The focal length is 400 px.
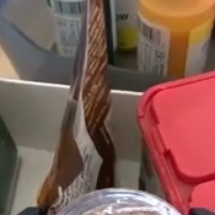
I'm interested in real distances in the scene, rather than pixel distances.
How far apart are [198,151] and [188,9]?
0.280ft

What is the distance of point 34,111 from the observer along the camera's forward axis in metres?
0.190

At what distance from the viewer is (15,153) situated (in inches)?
7.99

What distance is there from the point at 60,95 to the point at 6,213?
6.5cm

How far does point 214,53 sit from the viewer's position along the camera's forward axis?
247 millimetres

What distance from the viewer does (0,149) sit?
0.185 m

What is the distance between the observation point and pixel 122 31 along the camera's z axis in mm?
250

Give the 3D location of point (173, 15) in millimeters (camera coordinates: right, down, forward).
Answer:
(28, -39, 180)

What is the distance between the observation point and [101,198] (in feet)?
0.297

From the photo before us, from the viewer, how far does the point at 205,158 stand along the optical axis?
11.1cm

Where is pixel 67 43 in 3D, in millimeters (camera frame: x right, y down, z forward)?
(-24, -36, 234)

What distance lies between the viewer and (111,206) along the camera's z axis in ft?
0.288
